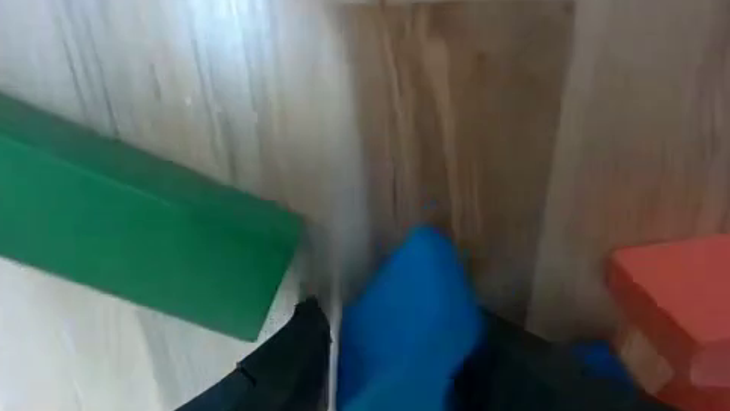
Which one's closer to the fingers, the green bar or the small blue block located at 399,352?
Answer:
The small blue block.
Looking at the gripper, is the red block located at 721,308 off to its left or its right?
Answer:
Right.
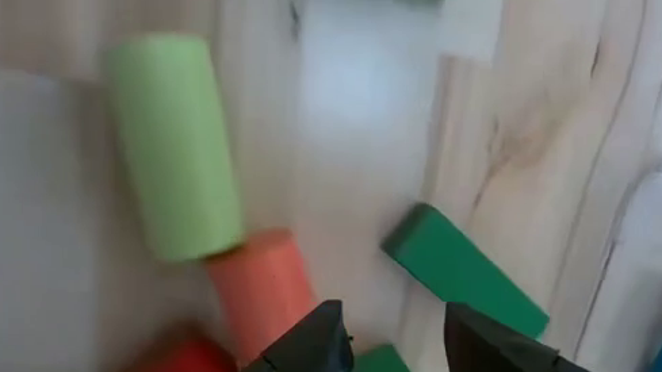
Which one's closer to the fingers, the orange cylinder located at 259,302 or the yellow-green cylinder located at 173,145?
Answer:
The orange cylinder.
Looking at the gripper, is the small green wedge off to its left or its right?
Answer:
Right.
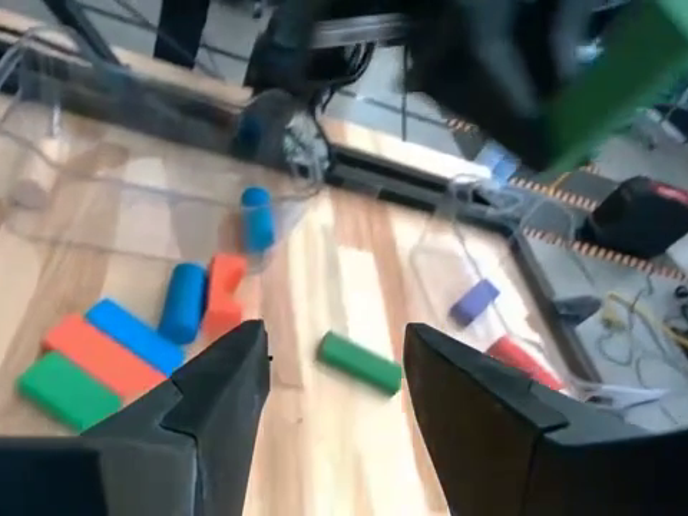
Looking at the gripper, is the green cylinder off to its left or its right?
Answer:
Right.
